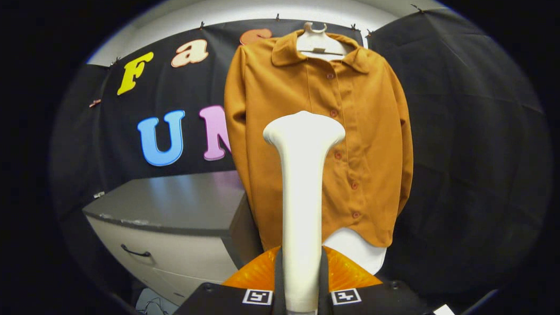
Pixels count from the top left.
Which is nearer in depth, the orange-brown buttoned shirt at <369, 132> or the grey cabinet at <172, 214>? Should be the grey cabinet.
Which is nearer in depth, the white garment steamer at <302, 187> or the surface at <208, 64>? Should be the white garment steamer at <302, 187>.
Which is nearer in depth, the surface at <211, 81> or the surface at <293, 160>? Should be the surface at <293, 160>.
